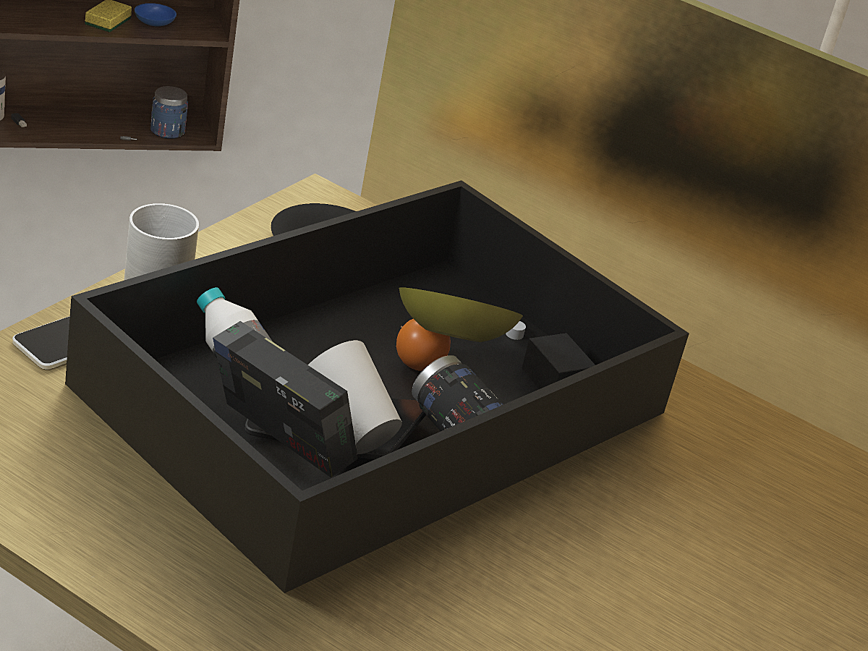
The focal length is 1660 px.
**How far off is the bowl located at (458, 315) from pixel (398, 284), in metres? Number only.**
0.30

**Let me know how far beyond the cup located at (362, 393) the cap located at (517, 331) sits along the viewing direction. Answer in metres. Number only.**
0.35

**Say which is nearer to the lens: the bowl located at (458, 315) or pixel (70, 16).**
bowl located at (458, 315)

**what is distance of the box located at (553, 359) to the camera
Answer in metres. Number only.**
2.01

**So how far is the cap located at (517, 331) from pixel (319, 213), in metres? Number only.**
0.35

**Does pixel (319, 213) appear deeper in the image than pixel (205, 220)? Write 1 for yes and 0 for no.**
0

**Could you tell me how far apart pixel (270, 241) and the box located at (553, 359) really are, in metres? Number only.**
0.37

